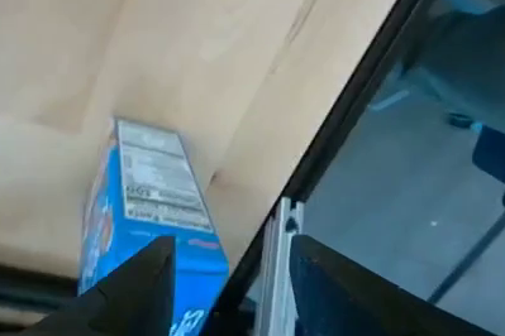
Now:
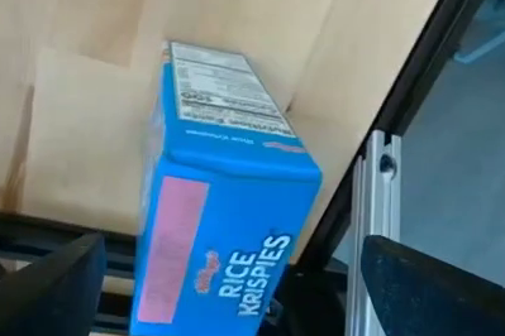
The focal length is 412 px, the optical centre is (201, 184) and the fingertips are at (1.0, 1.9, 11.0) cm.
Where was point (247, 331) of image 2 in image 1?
out of view
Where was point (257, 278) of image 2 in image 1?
out of view
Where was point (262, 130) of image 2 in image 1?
[188, 227]
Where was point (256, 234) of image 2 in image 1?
[178, 311]
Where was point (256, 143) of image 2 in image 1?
[182, 241]
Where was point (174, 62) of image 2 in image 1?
[120, 148]
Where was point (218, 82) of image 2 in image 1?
[156, 172]
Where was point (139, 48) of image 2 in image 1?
[90, 117]
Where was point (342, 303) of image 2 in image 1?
out of view
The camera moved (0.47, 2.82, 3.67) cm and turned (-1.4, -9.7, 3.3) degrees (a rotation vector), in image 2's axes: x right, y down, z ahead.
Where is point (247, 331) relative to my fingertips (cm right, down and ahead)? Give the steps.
Match in image 1: out of view, so can't triangulate
Estimated depth ≈ 13.3 cm
Right of the camera = (x − centre x) × depth ÷ focal length = (247 − 201) × 13.3 ÷ 412 = 1.5 cm
Down from the camera = (y − centre y) × depth ÷ focal length = (331 − 184) × 13.3 ÷ 412 = 4.7 cm
From the fingertips = (right, down, depth) − fingertips = (1.5, 4.7, 13.3) − (1.0, 1.9, 11.0) = (0.5, 2.8, 2.3) cm
Between the fingers? no
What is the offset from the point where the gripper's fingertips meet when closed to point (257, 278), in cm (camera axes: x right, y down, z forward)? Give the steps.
Match in image 1: out of view, so can't triangulate
Estimated depth ≈ 12.2 cm
Right of the camera = (x − centre x) × depth ÷ focal length = (257 − 201) × 12.2 ÷ 412 = 1.7 cm
Down from the camera = (y − centre y) × depth ÷ focal length = (278 − 184) × 12.2 ÷ 412 = 2.8 cm
From the fingertips = (right, down, depth) − fingertips = (1.7, 2.8, 12.2) − (1.0, 1.9, 11.0) = (0.7, 0.9, 1.2) cm
Between the fingers? maybe
